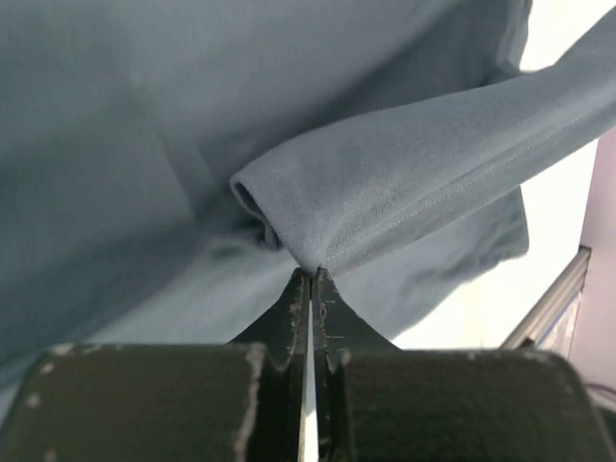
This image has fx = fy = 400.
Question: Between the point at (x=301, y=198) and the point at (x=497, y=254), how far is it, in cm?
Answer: 25.2 cm

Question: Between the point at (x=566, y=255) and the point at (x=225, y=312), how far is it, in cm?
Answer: 53.6 cm

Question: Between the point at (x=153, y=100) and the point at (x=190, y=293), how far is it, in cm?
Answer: 7.5 cm

